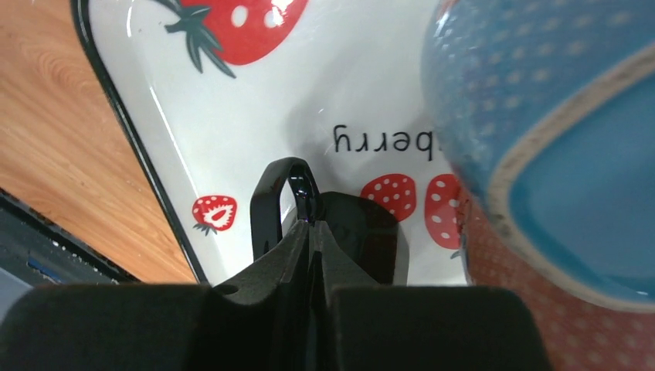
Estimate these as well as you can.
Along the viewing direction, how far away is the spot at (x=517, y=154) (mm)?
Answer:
about 55 mm
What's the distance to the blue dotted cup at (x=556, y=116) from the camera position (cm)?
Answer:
about 5.0 cm
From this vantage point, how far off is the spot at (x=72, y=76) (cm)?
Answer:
about 20.7 cm
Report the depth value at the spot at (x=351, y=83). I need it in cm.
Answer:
about 16.0 cm
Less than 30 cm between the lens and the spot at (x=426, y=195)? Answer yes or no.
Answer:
yes
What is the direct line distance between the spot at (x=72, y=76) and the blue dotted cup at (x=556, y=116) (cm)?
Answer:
about 25.6 cm
